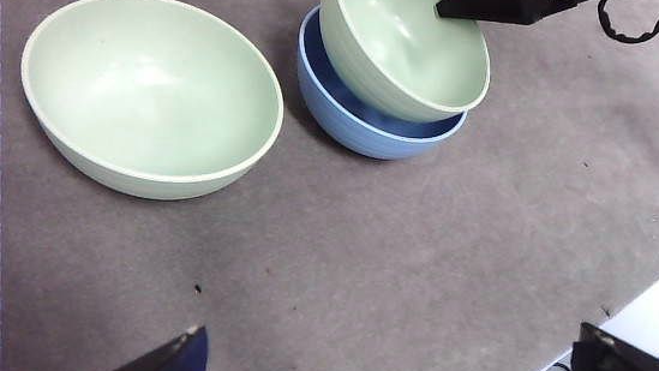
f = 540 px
Along the viewing direction, how far away is the blue bowl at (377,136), in inches? Answer in a sentence.
I'd estimate 14.6 inches.

What left/right and up/down correction puts the blue bowl dead ahead of the jaws, in inches? Tell me briefly.
About 0.4 inches to the left and 0.2 inches up.

